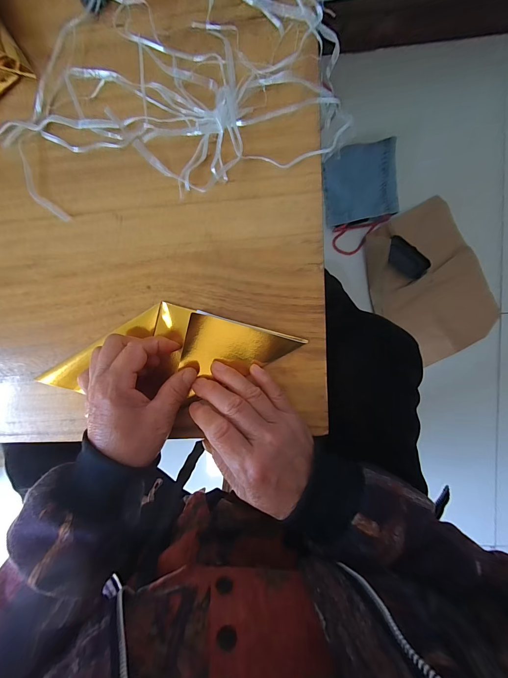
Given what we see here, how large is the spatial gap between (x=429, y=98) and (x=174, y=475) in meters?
0.932

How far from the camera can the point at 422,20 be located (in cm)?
58.9

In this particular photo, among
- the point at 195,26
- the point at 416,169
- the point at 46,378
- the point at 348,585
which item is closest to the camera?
the point at 348,585

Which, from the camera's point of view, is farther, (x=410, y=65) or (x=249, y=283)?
(x=410, y=65)

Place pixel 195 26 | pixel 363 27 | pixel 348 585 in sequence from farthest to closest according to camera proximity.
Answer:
pixel 363 27 → pixel 195 26 → pixel 348 585

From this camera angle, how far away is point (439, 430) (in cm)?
87.7

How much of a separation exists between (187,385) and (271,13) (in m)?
0.305

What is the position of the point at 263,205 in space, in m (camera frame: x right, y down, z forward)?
(0.008, -0.117, 0.257)

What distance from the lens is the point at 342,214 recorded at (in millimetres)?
666

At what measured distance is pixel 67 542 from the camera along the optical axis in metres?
0.204

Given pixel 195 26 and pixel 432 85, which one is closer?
pixel 195 26

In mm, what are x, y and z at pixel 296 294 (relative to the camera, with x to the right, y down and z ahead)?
(38, -40, 264)

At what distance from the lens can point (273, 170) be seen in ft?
0.822

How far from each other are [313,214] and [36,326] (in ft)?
0.931

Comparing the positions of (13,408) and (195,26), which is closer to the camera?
(195,26)

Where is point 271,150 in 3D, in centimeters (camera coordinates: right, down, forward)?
(1.5, -15.9, 24.8)

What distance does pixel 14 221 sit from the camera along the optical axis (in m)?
0.277

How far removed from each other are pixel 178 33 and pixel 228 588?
1.445 feet

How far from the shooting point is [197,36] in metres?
0.244

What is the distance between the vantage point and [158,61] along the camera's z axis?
0.239 meters

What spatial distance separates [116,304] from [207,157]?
0.154 metres

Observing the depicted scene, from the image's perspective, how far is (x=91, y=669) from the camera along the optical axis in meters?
0.172

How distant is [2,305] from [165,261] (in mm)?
171
